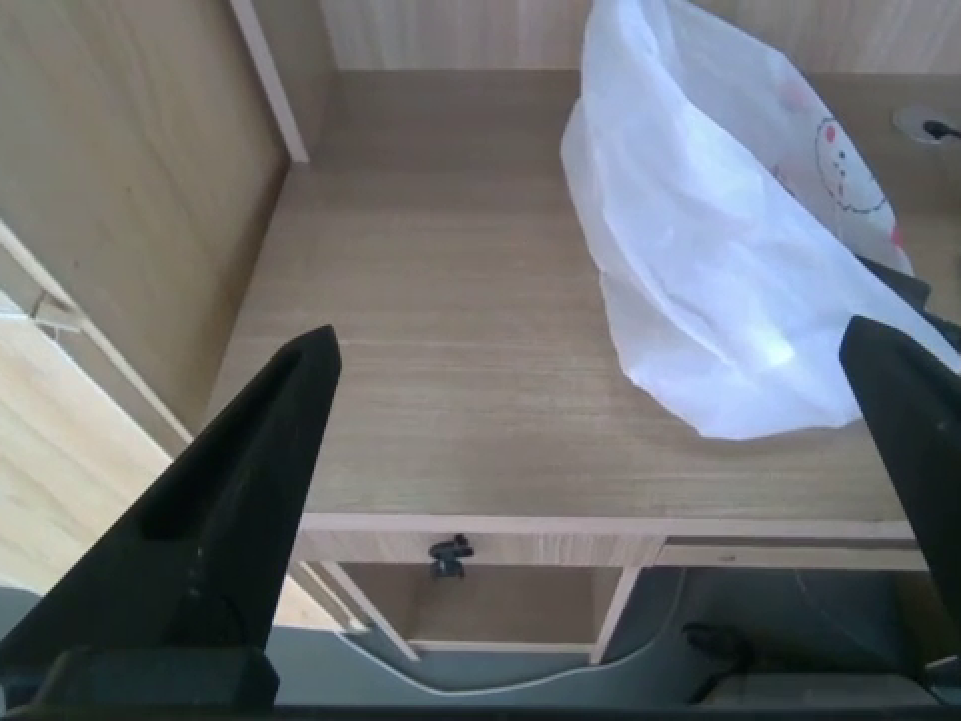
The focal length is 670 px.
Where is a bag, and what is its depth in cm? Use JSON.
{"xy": [727, 239], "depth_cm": 39.2}
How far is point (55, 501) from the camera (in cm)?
59.9
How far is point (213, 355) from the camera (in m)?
0.507
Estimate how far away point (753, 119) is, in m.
0.525
